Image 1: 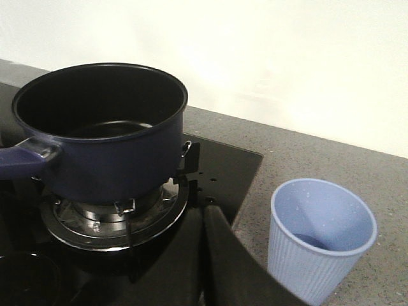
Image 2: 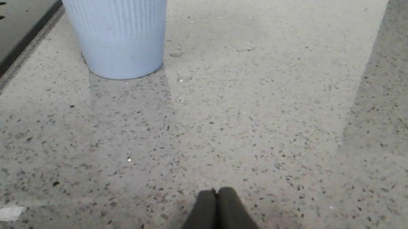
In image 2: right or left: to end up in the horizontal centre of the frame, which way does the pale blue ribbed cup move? right
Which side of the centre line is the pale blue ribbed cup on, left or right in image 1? right
